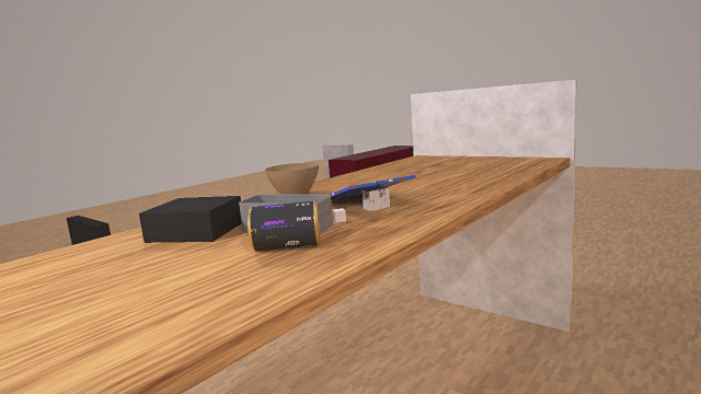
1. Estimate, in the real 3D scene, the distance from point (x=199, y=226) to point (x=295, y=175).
~35 cm
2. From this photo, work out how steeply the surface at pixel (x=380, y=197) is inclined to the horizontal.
~90°
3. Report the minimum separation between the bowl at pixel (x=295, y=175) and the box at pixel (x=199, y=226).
~20 cm
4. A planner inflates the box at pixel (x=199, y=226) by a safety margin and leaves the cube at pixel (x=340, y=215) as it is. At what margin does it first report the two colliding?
~19 cm
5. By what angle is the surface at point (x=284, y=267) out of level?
~0°
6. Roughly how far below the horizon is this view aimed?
~12°
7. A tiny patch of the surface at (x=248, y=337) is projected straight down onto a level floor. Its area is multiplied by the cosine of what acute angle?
~89°
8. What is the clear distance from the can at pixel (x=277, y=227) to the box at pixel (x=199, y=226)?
~10 cm
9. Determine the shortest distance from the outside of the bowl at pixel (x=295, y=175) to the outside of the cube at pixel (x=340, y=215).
~25 cm
